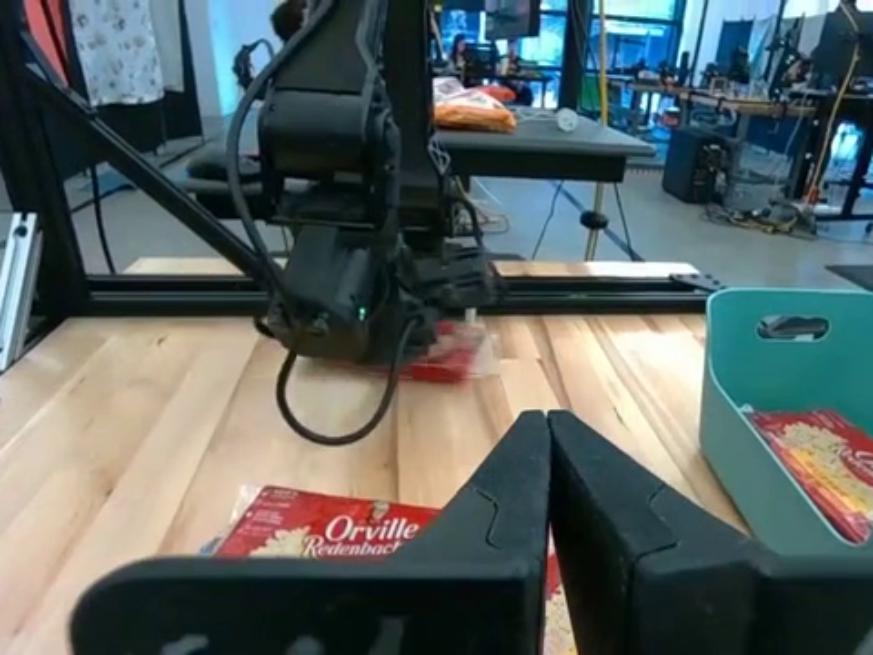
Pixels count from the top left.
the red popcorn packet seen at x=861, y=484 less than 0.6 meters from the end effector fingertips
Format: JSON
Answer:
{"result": true}
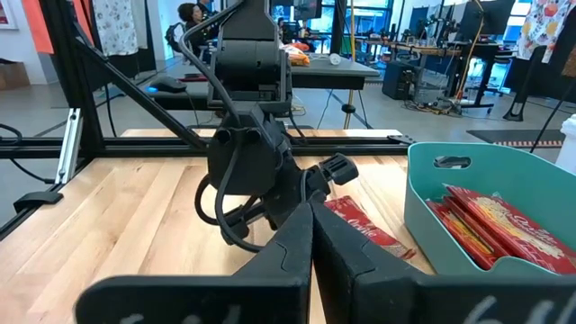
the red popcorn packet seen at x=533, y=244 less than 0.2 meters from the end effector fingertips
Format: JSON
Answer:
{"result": false}
